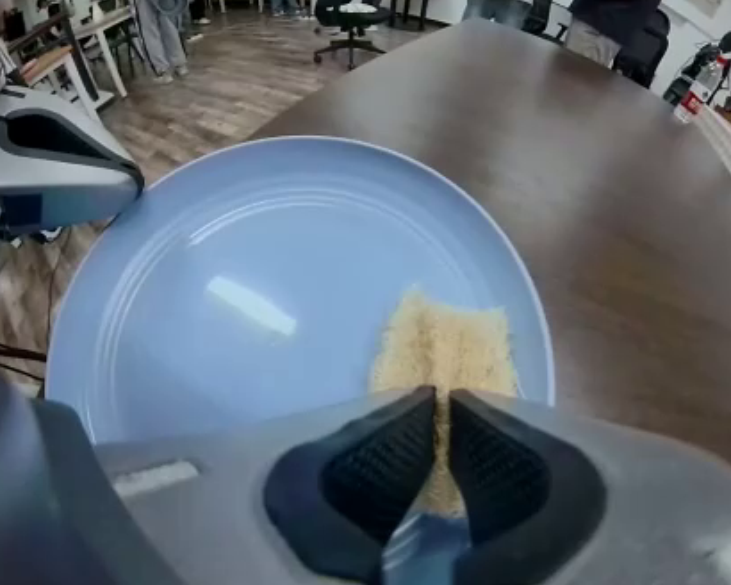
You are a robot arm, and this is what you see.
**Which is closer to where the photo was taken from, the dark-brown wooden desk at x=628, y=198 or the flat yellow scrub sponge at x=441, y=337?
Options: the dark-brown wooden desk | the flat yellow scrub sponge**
the flat yellow scrub sponge

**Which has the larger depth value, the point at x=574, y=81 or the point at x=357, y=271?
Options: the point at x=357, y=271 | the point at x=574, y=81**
the point at x=574, y=81

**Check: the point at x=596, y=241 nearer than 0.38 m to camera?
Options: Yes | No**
Yes

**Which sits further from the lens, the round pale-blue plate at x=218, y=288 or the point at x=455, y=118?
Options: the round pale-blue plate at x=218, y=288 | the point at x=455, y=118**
the point at x=455, y=118

